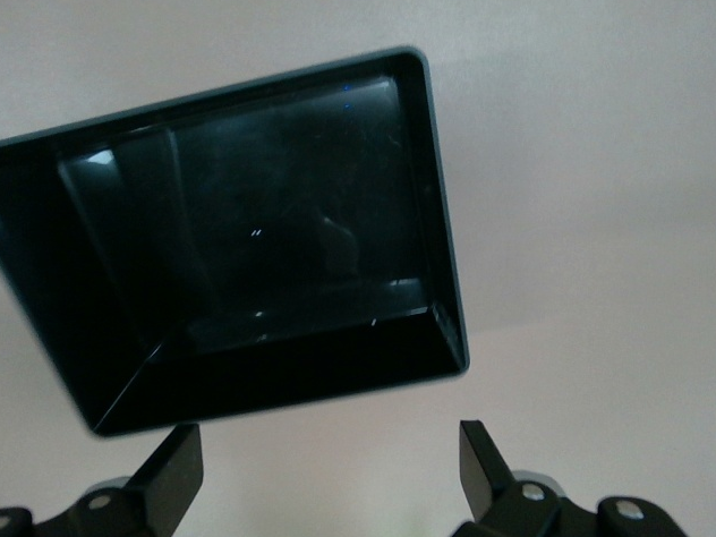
Query: What's the camera's distance to point <43, 383>? Answer in millimetres. Return JSON.
Result: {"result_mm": 476}
Query: Need to know if point <371, 306> is further from the camera than point <263, 30>. Return JSON.
Result: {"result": true}
Query: Depth-wise, which is further back, point <681, 271> or point <333, 84>? Return JSON.
Result: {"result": "point <681, 271>"}
